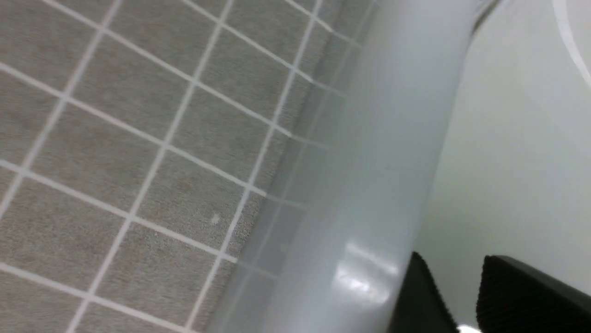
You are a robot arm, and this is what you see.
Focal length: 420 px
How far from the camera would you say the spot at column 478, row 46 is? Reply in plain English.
21.8 centimetres, roughly.
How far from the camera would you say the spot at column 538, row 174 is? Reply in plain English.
23.5 centimetres, roughly.
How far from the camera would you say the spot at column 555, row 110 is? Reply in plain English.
24.9 centimetres, roughly.
